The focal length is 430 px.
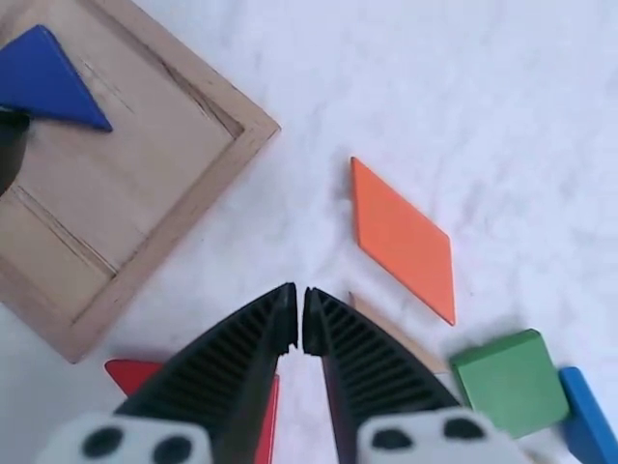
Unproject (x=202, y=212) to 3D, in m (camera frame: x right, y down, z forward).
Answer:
(-0.046, -0.008, 0.173)

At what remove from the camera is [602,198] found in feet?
0.57

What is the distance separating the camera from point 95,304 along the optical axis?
0.569 feet

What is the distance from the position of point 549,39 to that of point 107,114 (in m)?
0.18

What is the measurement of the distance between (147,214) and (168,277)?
27mm

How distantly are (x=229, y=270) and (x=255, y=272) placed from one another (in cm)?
1.0

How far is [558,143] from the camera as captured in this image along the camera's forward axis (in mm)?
174

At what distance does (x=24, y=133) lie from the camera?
168 millimetres

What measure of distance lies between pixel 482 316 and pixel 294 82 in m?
0.12

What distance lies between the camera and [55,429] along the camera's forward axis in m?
0.17

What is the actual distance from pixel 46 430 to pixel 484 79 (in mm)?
225

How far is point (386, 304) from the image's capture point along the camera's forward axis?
0.574ft

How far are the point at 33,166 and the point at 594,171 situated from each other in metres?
0.22

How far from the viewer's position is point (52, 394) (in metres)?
0.17

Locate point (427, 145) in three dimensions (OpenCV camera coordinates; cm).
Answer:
(4.4, -3.5, 17.4)

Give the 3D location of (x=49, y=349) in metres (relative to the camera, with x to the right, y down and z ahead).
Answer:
(-0.107, 0.047, 0.174)

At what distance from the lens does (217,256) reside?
6.84 inches

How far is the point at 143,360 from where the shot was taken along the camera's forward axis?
6.86 inches
